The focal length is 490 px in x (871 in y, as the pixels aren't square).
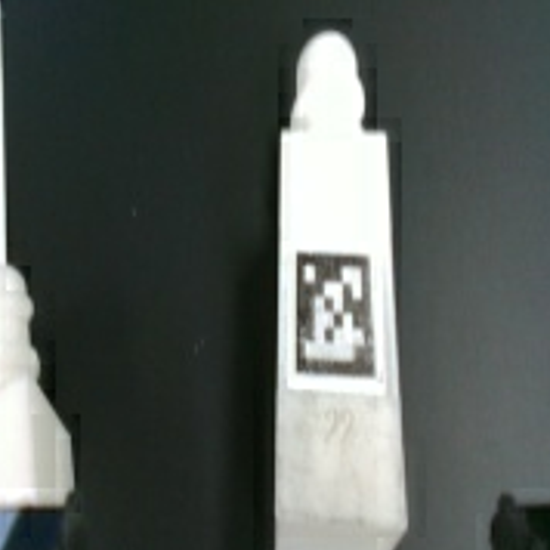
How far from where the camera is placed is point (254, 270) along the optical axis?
16.5 centimetres

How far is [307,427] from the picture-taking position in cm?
12.0

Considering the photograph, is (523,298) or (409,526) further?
(523,298)

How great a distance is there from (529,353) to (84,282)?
146 millimetres

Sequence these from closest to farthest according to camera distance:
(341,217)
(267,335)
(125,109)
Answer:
(341,217), (267,335), (125,109)

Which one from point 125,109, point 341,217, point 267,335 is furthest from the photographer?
point 125,109

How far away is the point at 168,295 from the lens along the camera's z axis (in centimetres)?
16.2

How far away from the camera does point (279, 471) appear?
0.382ft

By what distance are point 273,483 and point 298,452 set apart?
31 millimetres

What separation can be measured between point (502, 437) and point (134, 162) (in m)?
0.133

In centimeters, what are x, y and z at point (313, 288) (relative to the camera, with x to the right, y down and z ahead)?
(1.0, 0.2, 13.0)

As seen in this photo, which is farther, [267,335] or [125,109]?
[125,109]

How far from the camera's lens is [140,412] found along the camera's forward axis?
15.1cm

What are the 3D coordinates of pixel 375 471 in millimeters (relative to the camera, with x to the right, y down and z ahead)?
(24, 26, 117)

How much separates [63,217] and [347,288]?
0.103 metres

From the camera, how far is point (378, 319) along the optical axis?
128 millimetres

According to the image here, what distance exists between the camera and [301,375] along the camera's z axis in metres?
0.123

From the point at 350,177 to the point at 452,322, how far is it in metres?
0.048

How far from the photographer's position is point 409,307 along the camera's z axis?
0.162 meters

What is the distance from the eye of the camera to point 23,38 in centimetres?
19.2

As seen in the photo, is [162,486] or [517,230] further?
[517,230]

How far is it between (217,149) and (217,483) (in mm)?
70

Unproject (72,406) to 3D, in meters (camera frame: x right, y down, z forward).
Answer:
(-0.064, 0.023, 0.151)
